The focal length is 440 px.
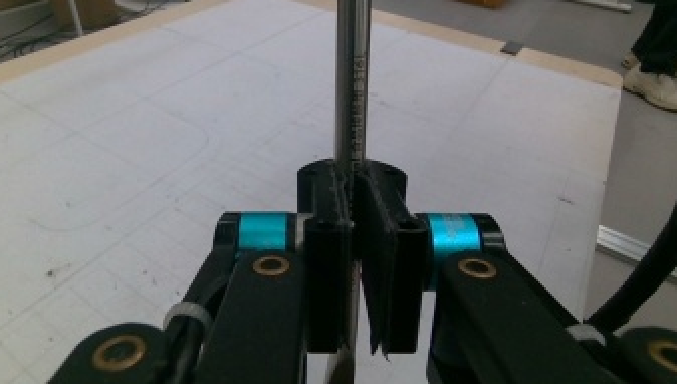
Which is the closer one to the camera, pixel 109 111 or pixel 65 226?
pixel 65 226

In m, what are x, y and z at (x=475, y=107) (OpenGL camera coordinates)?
(0.131, 0.082, -0.429)

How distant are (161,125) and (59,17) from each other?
2122 mm

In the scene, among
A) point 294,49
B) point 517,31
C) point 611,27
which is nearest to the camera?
point 294,49

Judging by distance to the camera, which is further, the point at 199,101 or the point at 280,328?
the point at 199,101

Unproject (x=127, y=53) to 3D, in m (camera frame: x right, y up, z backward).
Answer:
(-0.232, 0.152, -0.457)

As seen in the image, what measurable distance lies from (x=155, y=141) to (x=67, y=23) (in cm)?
213.1

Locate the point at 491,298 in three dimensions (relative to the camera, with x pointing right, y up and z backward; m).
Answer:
(0.022, -0.015, -0.065)

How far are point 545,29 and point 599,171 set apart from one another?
2.554 metres

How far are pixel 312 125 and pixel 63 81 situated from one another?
25.0 cm

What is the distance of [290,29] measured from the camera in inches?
21.38

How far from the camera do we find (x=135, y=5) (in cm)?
222.2

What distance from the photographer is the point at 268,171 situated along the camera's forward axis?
0.325 metres

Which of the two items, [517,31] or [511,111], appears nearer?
[511,111]

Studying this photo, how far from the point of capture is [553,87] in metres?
0.479

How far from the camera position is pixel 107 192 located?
0.292 m

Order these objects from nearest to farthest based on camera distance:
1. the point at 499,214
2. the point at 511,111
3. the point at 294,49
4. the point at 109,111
the point at 499,214 → the point at 109,111 → the point at 511,111 → the point at 294,49

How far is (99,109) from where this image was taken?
0.368 metres

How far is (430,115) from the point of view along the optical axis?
410mm

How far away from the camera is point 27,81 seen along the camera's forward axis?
0.393 metres

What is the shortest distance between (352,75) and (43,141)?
33.7 cm

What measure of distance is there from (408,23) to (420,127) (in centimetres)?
26.7

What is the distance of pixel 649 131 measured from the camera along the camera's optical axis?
70.03 inches
